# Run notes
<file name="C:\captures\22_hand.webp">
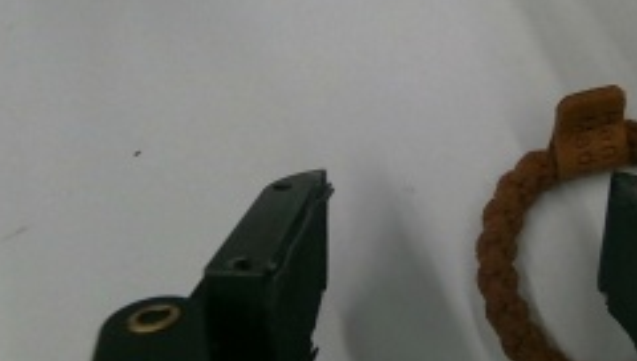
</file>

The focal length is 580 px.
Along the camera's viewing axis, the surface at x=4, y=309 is 14 centimeters out.
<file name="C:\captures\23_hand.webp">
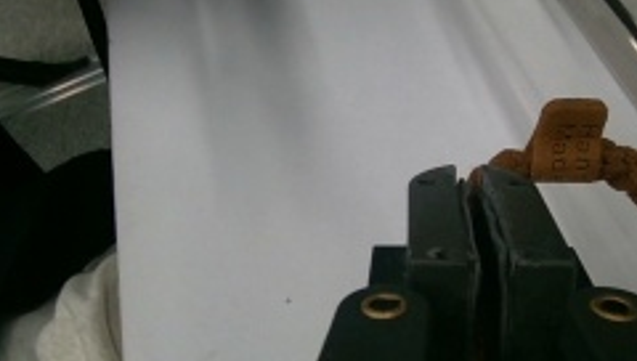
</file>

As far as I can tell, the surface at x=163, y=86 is 27 centimeters from the camera.
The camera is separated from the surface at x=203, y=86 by 26 centimeters.
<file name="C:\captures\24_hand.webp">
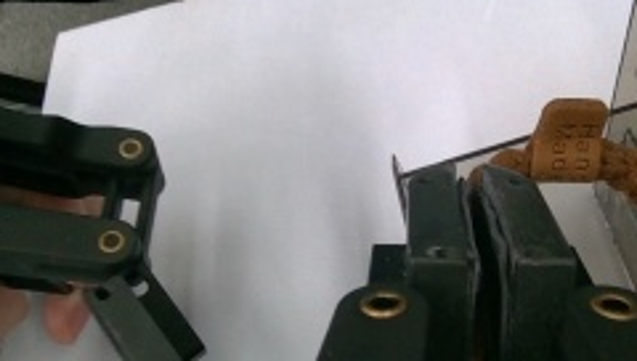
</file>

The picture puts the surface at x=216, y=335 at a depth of 22 centimeters.
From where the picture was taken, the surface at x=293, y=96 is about 26 centimeters away.
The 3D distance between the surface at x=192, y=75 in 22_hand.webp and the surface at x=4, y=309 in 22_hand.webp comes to 6 centimeters.
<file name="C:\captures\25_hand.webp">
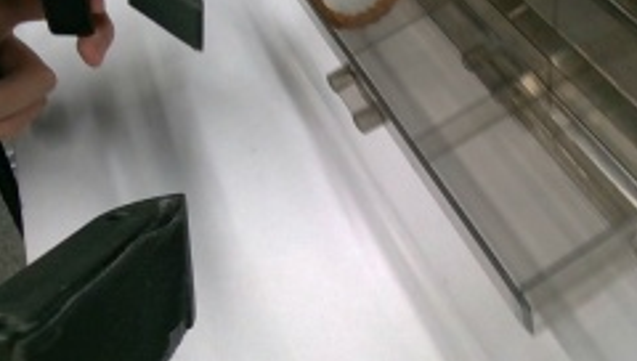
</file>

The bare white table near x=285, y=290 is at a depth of 26 centimeters.
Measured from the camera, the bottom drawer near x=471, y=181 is 26 centimeters away.
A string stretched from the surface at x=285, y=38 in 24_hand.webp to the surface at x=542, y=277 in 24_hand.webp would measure 23 centimeters.
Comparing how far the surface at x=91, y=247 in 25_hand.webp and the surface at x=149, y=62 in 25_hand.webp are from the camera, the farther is the surface at x=149, y=62 in 25_hand.webp.
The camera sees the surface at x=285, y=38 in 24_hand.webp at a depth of 28 centimeters.
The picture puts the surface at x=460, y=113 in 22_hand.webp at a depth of 12 centimeters.
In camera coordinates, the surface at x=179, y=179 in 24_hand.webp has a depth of 26 centimeters.
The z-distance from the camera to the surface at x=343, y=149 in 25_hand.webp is 29 centimeters.
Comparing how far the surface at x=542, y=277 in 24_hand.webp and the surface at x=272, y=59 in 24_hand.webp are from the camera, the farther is the surface at x=272, y=59 in 24_hand.webp.
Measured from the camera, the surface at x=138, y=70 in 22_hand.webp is 15 centimeters away.
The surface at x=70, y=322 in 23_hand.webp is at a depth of 35 centimeters.
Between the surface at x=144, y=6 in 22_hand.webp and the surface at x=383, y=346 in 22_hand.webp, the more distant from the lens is the surface at x=144, y=6 in 22_hand.webp.
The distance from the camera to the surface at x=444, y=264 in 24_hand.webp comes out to 7 centimeters.
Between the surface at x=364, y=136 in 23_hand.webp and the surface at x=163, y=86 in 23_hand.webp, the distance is 10 centimeters.
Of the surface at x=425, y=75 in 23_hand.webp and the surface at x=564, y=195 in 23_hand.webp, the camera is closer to the surface at x=564, y=195 in 23_hand.webp.
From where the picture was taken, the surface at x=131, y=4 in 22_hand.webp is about 15 centimeters away.
